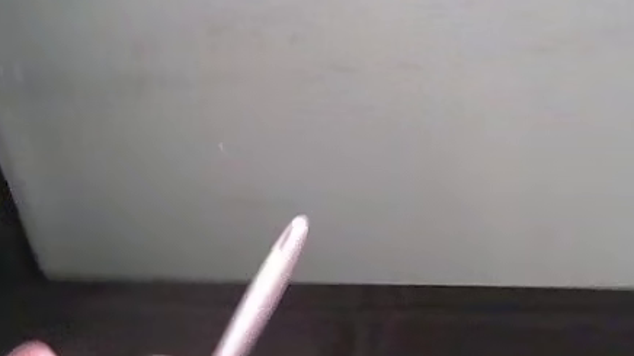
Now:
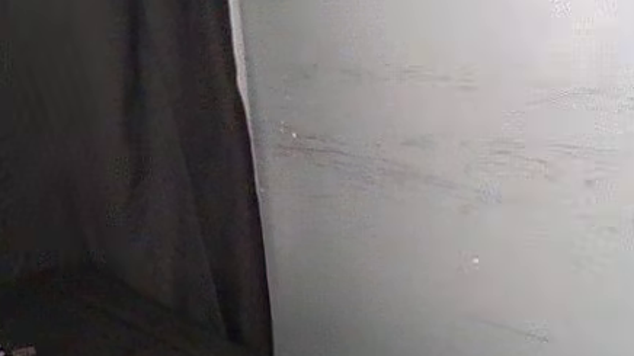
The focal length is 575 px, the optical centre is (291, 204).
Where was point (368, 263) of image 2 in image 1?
[126, 186]
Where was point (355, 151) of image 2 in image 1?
[83, 72]
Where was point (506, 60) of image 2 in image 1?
out of view
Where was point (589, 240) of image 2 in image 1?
[306, 93]
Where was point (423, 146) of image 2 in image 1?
[146, 46]
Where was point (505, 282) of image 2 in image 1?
[251, 158]
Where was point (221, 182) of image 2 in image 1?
out of view
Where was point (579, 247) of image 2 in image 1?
[300, 102]
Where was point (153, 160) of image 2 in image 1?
out of view
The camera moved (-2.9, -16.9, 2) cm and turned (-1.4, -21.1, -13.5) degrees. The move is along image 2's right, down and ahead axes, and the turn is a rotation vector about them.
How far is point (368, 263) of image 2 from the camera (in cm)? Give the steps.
Same point in image 1: (126, 186)
Lens distortion: small
With the camera's turn undone = (126, 186) rotated by (1.4, 21.1, 13.5) degrees = (350, 160)
Shift in y = 160 - 263 = -103 px
Pixels from centre = 160 - 204 = -44 px
Depth = (focal length * move down - pixels from centre * move ahead) / shift = (575 * (-16.9) - (-44) * 2) / (-103) = (-9717.5 - (-88)) / (-103) = -9629.5 / (-103) = 93.5 cm
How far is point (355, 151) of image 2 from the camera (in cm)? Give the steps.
Same point in image 1: (83, 72)
Lens distortion: small
With the camera's turn undone = (83, 72) rotated by (1.4, 21.1, 13.5) degrees = (337, 45)
Shift in y = 45 - 151 = -106 px
Pixels from centre = 45 - 204 = -159 px
Depth = (focal length * move down - pixels from centre * move ahead) / shift = (575 * (-16.9) - (-159) * 2) / (-106) = (-9717.5 - (-318)) / (-106) = -9399.5 / (-106) = 88.7 cm
